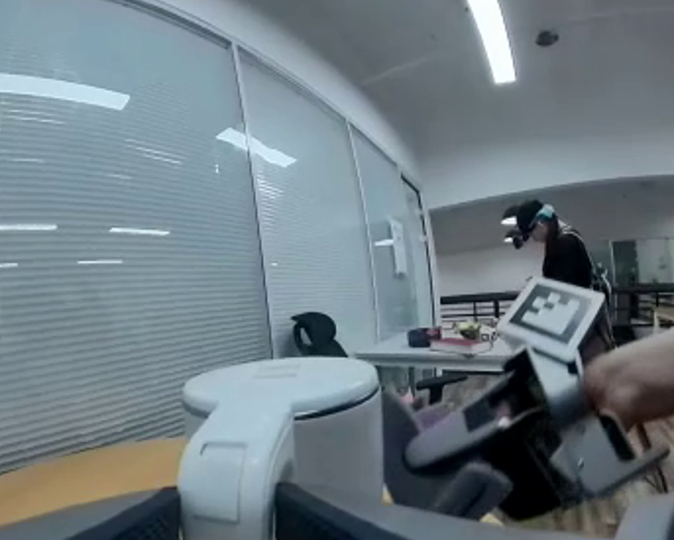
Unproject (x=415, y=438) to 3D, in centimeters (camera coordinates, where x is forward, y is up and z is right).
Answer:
(21.9, -12.9, 7.0)

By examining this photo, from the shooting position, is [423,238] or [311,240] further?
[423,238]

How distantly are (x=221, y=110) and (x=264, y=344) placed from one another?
100.7cm

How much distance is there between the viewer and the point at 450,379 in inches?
52.50

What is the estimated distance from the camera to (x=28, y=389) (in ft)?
1.306

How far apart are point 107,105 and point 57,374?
844 mm

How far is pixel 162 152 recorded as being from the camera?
34.96 inches

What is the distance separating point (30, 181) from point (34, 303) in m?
0.330

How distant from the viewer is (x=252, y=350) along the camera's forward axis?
1078 mm

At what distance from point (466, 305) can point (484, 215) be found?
1.298 metres

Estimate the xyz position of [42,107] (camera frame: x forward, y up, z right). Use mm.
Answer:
(554, 536, -752)

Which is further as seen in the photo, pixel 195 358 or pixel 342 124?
pixel 342 124

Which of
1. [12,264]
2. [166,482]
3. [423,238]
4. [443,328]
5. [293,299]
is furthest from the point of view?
[423,238]

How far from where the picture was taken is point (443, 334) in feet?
5.791

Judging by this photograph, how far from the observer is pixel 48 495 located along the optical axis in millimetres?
261

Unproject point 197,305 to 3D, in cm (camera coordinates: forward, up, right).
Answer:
(89.6, -10.4, -45.1)

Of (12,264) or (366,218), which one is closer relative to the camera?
(12,264)

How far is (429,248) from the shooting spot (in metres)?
4.165

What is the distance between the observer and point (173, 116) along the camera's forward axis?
3.144 feet

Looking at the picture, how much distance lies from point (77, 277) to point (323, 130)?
177.8 centimetres

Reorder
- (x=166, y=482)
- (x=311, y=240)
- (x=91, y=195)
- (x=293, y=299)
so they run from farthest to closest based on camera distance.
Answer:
(x=311, y=240), (x=293, y=299), (x=91, y=195), (x=166, y=482)

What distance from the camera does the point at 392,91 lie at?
365.4cm

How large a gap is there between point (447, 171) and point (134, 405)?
4.652 m
